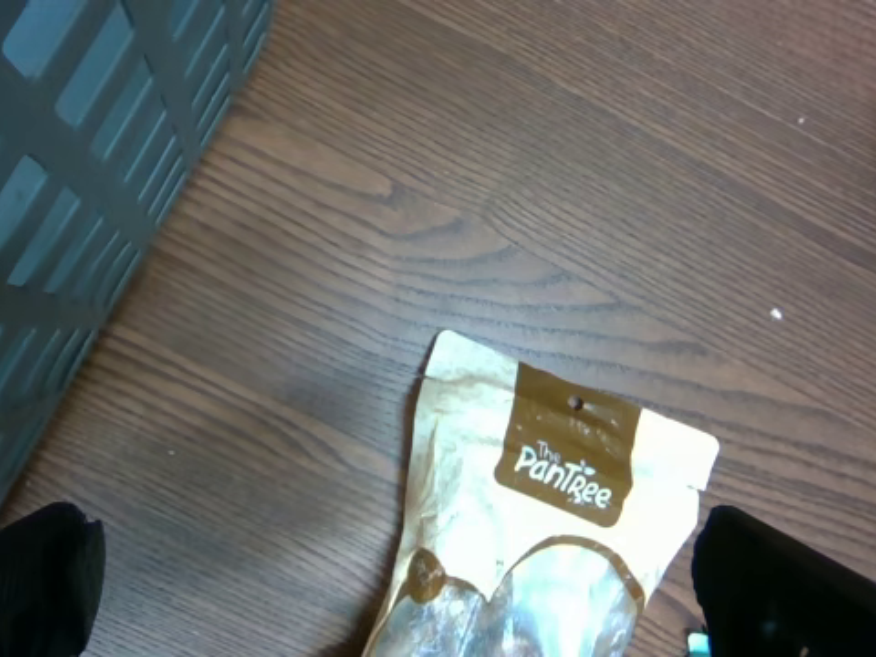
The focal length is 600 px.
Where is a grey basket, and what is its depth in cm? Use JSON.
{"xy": [4, 119], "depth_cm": 11.2}
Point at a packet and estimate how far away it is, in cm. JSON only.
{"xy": [561, 475], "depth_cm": 27.7}
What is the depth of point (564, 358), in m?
0.303
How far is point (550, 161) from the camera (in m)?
0.310
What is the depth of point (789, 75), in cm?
33.0
